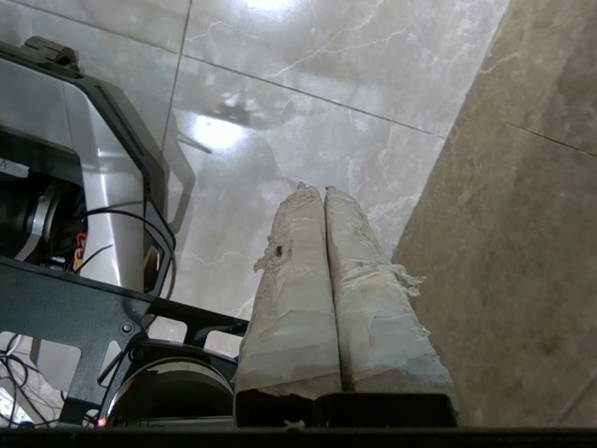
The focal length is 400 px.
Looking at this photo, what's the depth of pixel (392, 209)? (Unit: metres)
0.875
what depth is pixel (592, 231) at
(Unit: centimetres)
48.4
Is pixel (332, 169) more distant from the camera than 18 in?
Yes.
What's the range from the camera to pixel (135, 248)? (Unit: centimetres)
62.1
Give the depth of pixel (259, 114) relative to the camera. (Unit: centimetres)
75.2
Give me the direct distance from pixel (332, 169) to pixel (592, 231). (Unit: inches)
17.8
